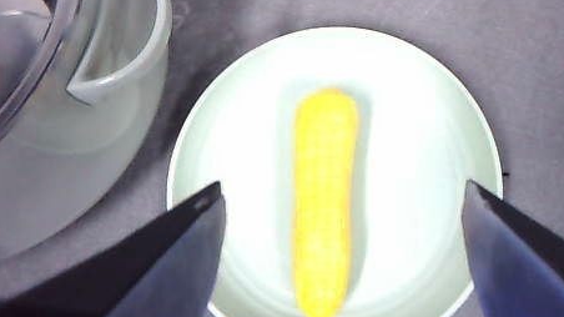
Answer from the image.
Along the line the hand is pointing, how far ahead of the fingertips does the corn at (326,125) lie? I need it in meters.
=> approximately 0.185 m
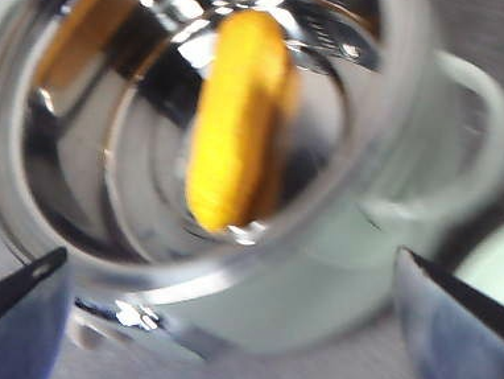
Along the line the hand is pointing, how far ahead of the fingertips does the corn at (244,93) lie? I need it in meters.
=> approximately 0.197 m
